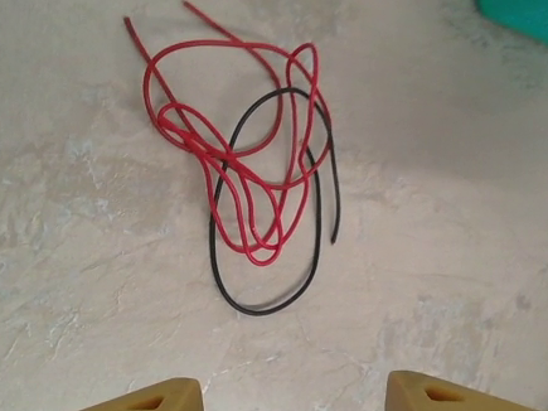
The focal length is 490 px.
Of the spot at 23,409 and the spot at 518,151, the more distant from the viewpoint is the spot at 518,151.
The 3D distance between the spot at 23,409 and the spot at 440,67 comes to 40.1 cm.
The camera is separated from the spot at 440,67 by 43.4 cm.
